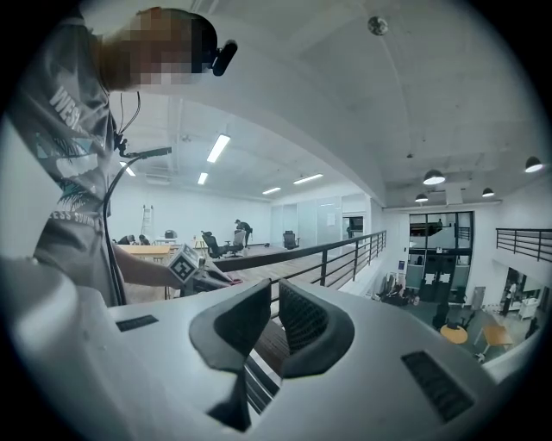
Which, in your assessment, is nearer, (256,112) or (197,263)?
(197,263)

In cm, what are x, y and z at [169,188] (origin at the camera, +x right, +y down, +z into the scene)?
(-469.8, -127.4, 473.3)

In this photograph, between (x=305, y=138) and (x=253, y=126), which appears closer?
(x=305, y=138)

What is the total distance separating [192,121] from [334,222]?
5.532 m

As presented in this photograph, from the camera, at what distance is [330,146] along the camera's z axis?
1.510 m

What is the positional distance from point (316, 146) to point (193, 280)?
166.5 cm

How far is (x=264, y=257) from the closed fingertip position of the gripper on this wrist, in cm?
88.9

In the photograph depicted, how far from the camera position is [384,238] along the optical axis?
214.33 inches

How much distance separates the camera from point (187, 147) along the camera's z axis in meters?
3.372

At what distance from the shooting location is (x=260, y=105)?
86.6 centimetres

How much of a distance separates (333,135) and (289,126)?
895 millimetres

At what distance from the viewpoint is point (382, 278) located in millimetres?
5436

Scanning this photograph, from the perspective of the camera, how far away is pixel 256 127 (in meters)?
2.899

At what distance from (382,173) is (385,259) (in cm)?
349.9

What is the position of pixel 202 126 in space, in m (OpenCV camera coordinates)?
(-1.862, -2.298, 2.631)

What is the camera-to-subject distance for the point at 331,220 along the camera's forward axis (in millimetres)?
4906

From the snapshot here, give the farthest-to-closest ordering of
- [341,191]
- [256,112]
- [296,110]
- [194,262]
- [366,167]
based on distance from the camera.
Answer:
[341,191] > [366,167] > [296,110] > [256,112] > [194,262]

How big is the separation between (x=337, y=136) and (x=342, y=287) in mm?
2573

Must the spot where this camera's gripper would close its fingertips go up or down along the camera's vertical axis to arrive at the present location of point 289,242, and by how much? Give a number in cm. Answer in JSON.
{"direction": "down", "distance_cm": 99.1}

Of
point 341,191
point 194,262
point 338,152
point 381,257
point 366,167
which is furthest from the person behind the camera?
point 341,191

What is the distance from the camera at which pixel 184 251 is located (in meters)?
0.311

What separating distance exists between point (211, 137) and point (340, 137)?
3.298 m

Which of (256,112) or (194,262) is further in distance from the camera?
(256,112)

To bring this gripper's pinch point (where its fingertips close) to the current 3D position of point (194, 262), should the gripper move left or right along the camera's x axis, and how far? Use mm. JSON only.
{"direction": "left", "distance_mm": 218}

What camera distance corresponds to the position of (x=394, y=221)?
5.369m

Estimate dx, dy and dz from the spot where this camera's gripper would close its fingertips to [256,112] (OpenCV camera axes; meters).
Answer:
(-0.158, -0.941, 0.815)

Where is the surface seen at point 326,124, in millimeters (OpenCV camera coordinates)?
(689, -1270, 1496)
